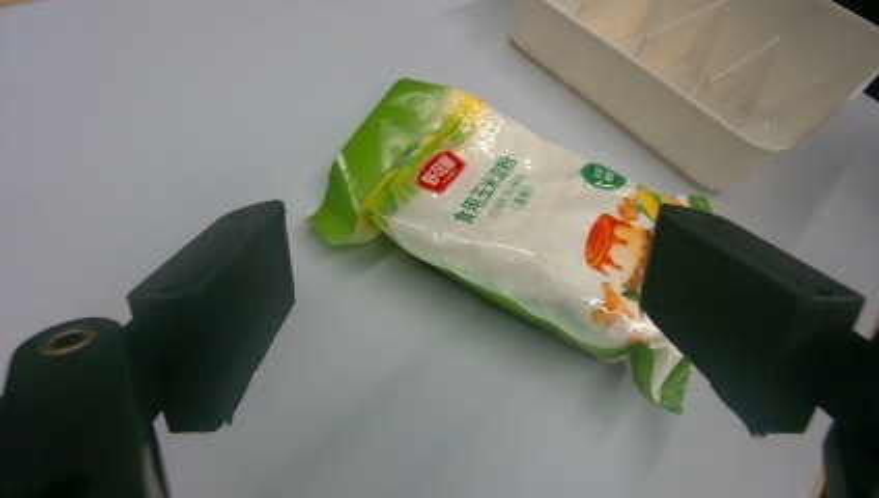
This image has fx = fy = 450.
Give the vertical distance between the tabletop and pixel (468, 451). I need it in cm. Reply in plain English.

Its height is 0.0 centimetres.

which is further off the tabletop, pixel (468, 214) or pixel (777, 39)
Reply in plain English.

Pixel (777, 39) is higher.

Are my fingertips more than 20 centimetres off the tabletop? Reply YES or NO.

NO

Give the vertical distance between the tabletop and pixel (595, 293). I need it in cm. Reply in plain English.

Its height is 3.8 centimetres.

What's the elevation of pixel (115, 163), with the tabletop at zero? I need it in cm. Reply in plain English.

It's 0.0 centimetres up.

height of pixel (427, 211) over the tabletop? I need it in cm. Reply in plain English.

Its height is 2.5 centimetres.

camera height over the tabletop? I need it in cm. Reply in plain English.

It's 19.6 centimetres up.

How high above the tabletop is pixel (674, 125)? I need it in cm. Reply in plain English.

It's 3.2 centimetres up.

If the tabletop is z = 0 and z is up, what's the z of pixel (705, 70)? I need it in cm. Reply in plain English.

Its height is 1.8 centimetres.

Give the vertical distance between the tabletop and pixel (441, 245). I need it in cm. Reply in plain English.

Its height is 2.6 centimetres.

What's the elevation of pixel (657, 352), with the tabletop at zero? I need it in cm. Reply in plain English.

It's 3.5 centimetres up.

